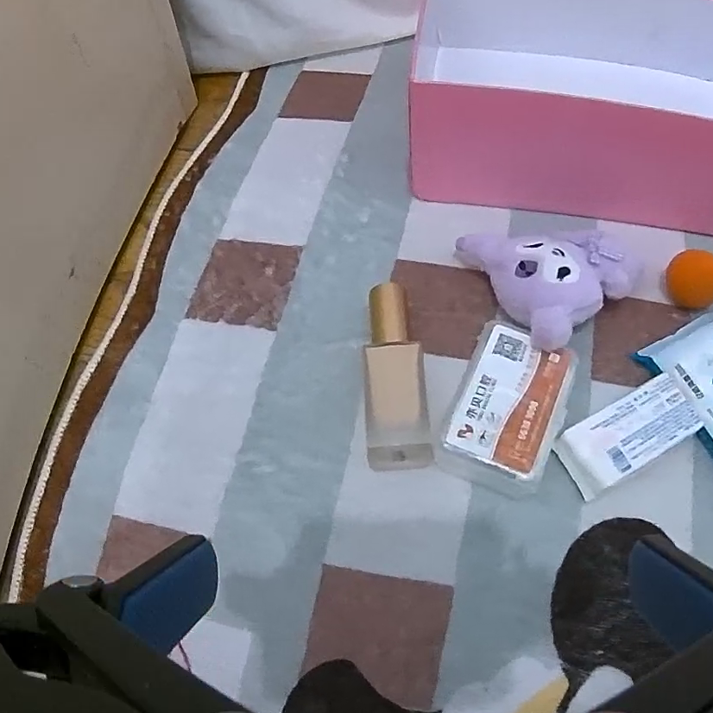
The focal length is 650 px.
The distance separating the small white packet @ (604, 449) and the pink box @ (503, 95) is roughly 207 millimeters.
The span of the small white packet @ (604, 449) from edge to edge is 38 millimeters.
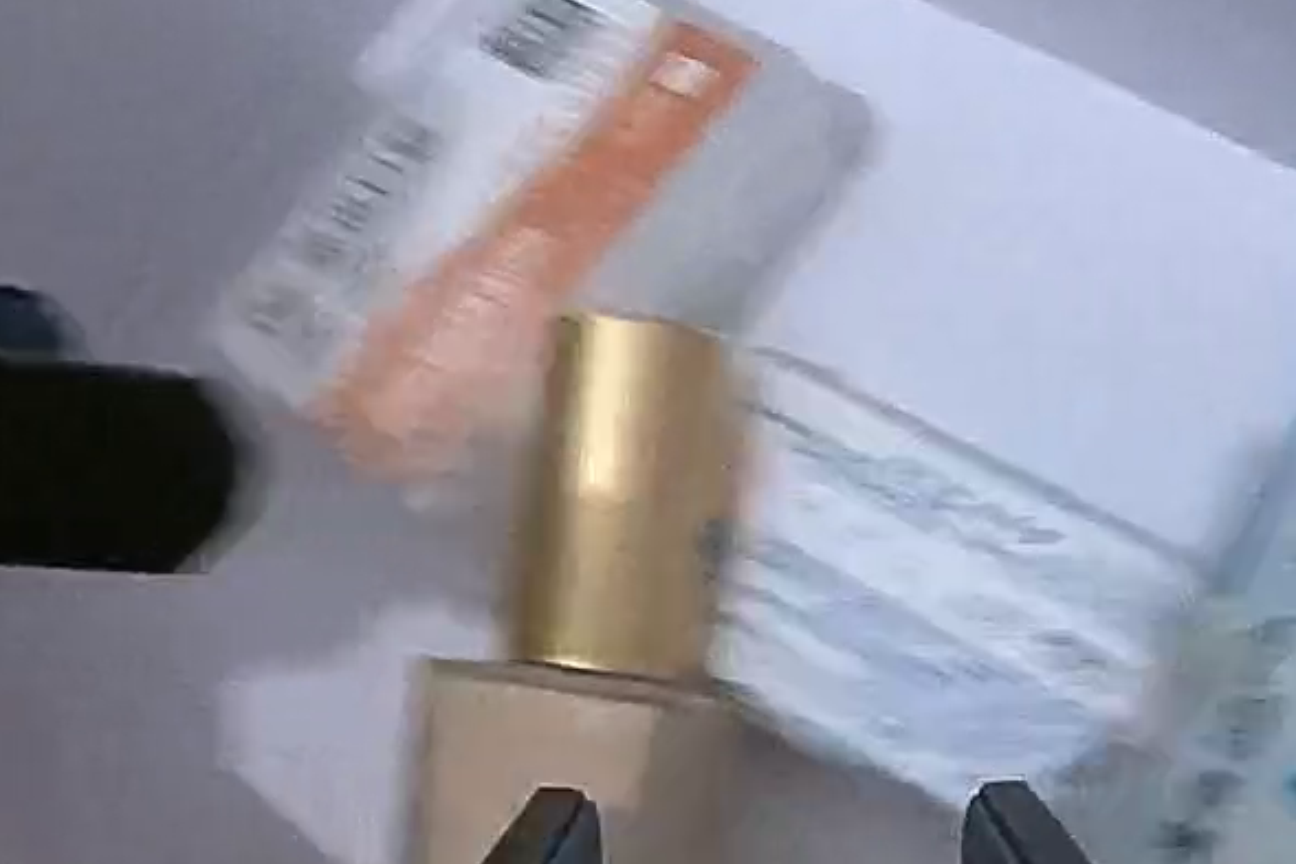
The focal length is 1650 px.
The span of the gold cap @ (636, 449) from edge to edge is 25 millimeters.
